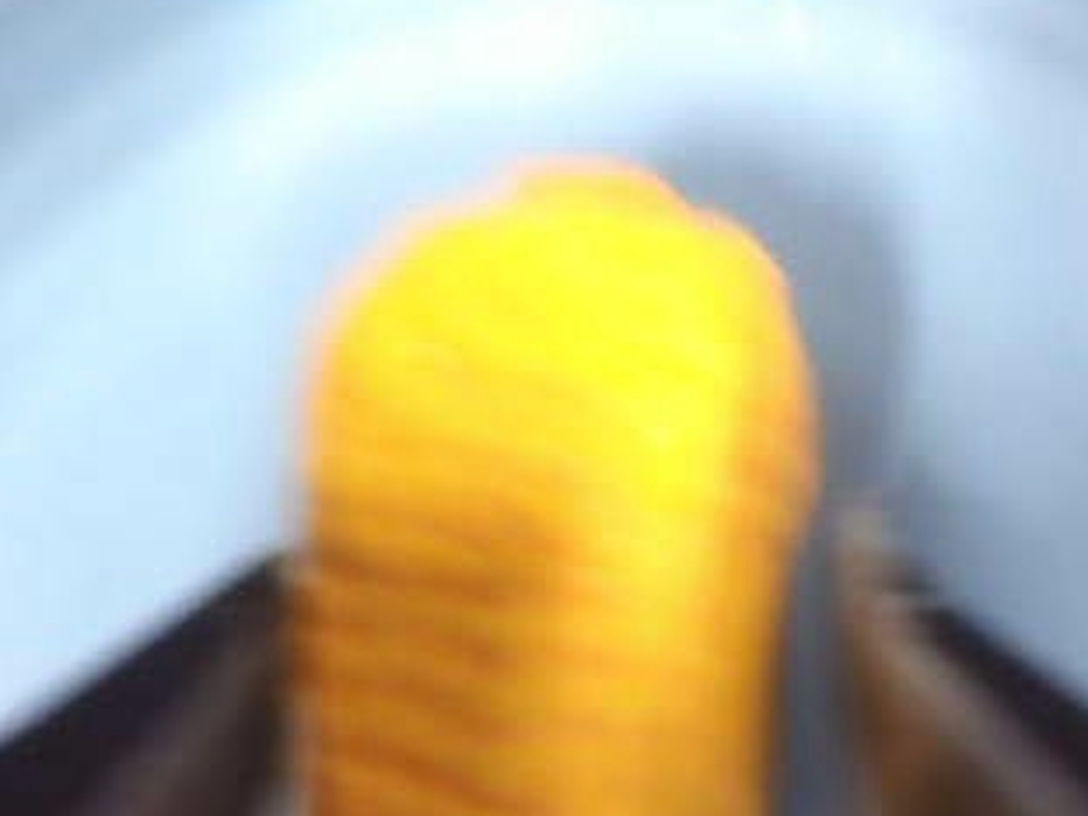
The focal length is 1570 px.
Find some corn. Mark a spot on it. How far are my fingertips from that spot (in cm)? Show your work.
Where the fingertips would meet: at (572, 586), depth ≈ 13.4 cm
Corn: at (564, 436), depth ≈ 11.7 cm
Ahead = object depth - fingertip depth = 11.7 - 13.4 = -1.7 cm
Right of the fingertips ≈ -0.1 cm
Down from the fingertips ≈ -1.4 cm
Total distance = √(ahead² + right² + down²) = √((-1.7)² + (-0.1)² + (-1.4)²) = 2.2 cm
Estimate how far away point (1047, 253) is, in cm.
14.9
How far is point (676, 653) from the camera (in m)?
0.115
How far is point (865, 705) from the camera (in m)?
0.123
